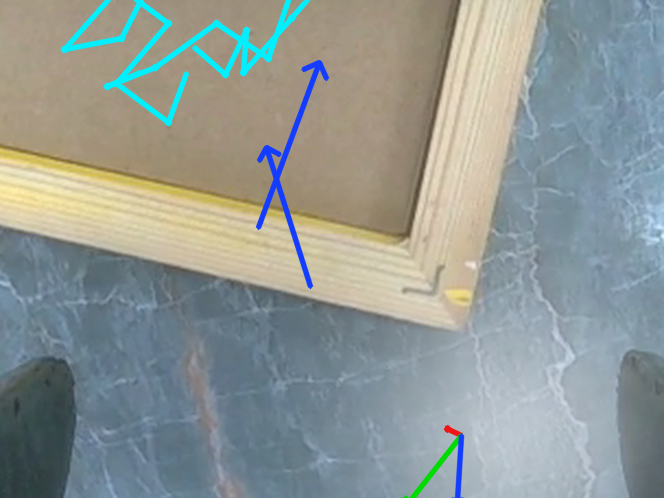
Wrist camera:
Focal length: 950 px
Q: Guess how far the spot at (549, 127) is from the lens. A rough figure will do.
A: About 0.20 meters.
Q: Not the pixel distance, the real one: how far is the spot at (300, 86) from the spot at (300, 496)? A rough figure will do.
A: About 0.10 meters.
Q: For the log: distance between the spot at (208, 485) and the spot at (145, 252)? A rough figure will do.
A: About 0.06 meters.
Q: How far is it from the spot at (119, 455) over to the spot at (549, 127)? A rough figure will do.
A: About 0.13 meters.
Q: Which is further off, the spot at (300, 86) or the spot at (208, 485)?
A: The spot at (208, 485).
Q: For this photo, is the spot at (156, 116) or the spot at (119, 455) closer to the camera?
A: The spot at (156, 116).
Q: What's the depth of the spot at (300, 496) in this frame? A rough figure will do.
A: About 0.23 meters.
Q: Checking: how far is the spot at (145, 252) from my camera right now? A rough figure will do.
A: About 0.20 meters.
